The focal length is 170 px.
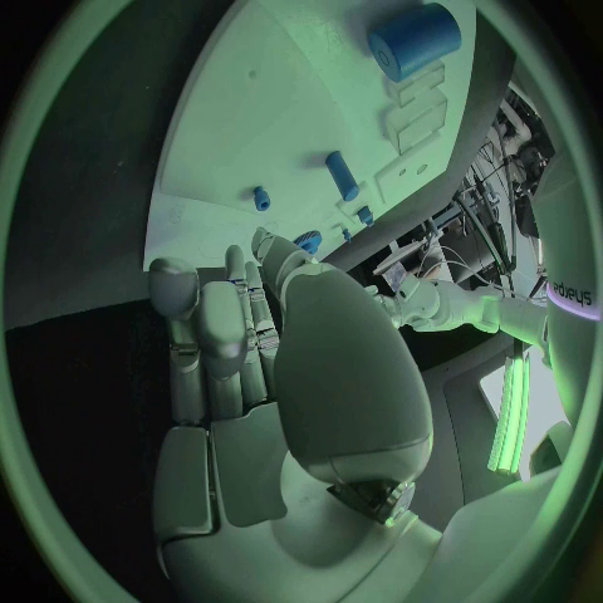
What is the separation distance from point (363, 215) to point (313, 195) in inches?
4.53

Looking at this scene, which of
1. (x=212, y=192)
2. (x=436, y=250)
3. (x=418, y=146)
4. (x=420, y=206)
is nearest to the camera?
(x=212, y=192)

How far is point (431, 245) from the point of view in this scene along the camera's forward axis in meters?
1.17

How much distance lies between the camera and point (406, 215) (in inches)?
16.66

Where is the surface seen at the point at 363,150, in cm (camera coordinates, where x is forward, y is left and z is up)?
(15.0, -7.4, 13.4)

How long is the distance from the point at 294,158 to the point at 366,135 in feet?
0.26

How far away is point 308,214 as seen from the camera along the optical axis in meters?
0.23

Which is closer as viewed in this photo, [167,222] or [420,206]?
[167,222]

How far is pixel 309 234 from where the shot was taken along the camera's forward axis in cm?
27.3

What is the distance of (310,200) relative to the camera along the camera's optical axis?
200 millimetres

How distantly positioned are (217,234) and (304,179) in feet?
0.36

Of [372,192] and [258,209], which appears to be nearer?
[258,209]

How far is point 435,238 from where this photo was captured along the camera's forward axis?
3.469 ft

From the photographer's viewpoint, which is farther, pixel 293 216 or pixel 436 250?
pixel 436 250

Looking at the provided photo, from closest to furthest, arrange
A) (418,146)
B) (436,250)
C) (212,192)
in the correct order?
(212,192), (418,146), (436,250)

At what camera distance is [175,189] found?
95 mm

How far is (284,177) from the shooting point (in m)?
0.15

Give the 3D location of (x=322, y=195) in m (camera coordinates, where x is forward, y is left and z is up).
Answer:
(0.199, -0.033, 0.109)

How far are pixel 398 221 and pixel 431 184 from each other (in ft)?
0.53

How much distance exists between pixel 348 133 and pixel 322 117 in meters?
0.04

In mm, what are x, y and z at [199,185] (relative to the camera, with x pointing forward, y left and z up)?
(105, 75, 71)

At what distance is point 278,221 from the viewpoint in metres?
0.21

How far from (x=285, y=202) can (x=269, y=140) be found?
0.255 ft
